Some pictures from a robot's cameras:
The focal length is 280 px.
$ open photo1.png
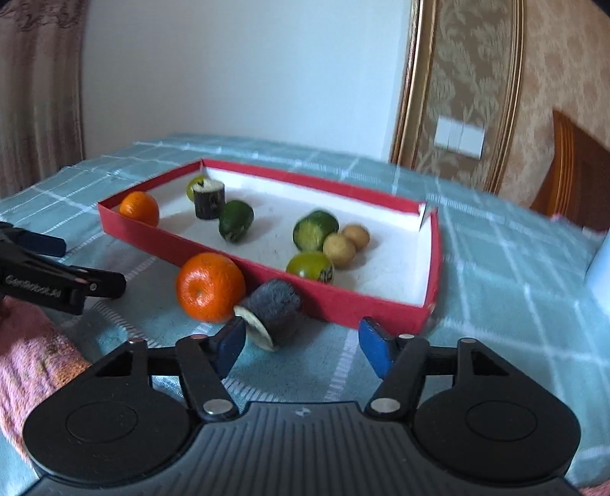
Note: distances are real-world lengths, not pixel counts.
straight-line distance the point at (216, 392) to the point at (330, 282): 13.4 cm
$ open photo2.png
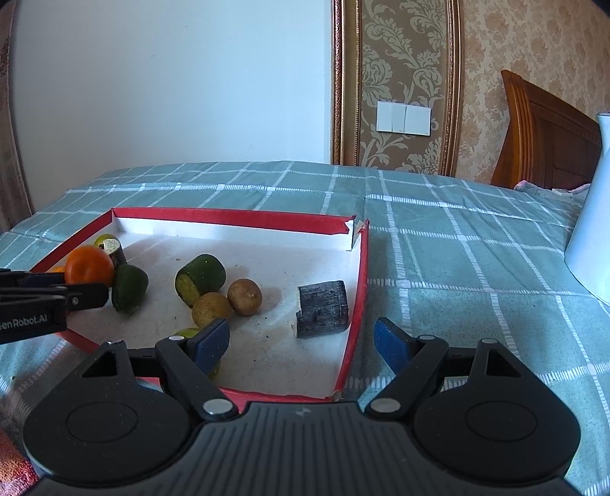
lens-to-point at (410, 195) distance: 41.7 cm
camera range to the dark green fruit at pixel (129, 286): 19.2 cm
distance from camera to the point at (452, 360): 8.0 cm
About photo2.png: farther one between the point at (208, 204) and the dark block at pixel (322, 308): the point at (208, 204)
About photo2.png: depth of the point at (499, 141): 79.4 cm
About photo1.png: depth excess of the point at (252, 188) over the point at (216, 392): 29.8 cm
